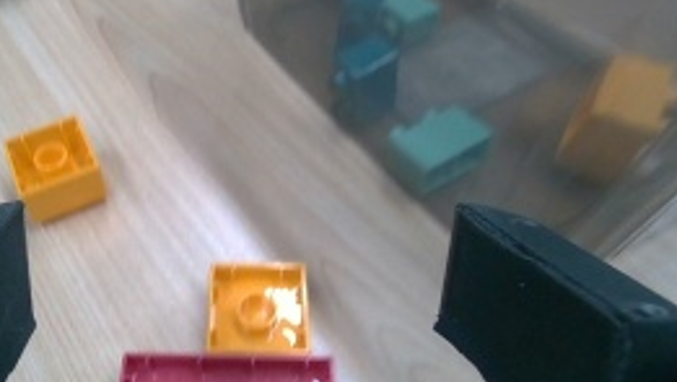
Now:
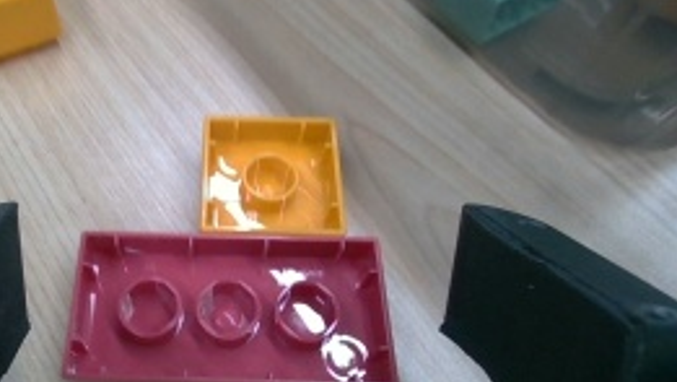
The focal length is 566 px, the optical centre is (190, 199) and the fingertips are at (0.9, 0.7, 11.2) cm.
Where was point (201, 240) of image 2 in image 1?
[207, 358]
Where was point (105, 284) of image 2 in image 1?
out of view
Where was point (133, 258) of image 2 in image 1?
[160, 371]
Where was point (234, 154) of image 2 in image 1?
[232, 292]
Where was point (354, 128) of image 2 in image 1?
[325, 265]
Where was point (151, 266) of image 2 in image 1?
[173, 377]
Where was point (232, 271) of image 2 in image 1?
[229, 381]
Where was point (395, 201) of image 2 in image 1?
[355, 323]
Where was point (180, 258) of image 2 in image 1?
[193, 371]
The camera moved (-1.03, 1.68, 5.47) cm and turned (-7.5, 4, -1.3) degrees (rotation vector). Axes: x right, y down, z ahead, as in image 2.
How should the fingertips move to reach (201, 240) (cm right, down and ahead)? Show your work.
Match in image 1: (207, 358)
Lens distortion: small
Without the rotation = (207, 358) rotated by (7.5, -4, 1.3) degrees = (165, 280)
Disparity in y = 280 - 240 = 40 px
Pixels from centre = 280 - 199 = 81 px
Depth = (focal length * move down - pixels from centre * move ahead) / disparity = (566 * 1.68 - 81 * 5.47) / 40 = (950.88 - 443.07) / 40 = 507.81 / 40 = 12.7 cm
Right of the camera = (x - centre x) * depth / focal length = (201 - 190) * 12.7 / 566 = 0.2 cm
Down from the camera = (y - centre y) * depth / focal length = (240 - 199) * 12.7 / 566 = 0.9 cm
From the fingertips = (right, down, depth) - fingertips = (0.2, 0.9, 12.7) - (0.9, 0.7, 11.2) = (-0.7, 0.2, 1.5) cm
Between the fingers? maybe
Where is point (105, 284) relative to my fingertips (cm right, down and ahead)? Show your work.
Match in image 1: out of view, so can't triangulate
Depth by eye: about 12.1 cm
Right of the camera = (x - centre x) * depth / focal length = (105 - 190) * 12.1 / 566 = -1.8 cm
Down from the camera = (y - centre y) * depth / focal length = (284 - 199) * 12.1 / 566 = 1.8 cm
From the fingertips = (right, down, depth) - fingertips = (-1.8, 1.8, 12.1) - (0.9, 0.7, 11.2) = (-2.7, 1.1, 0.9) cm
Between the fingers? maybe
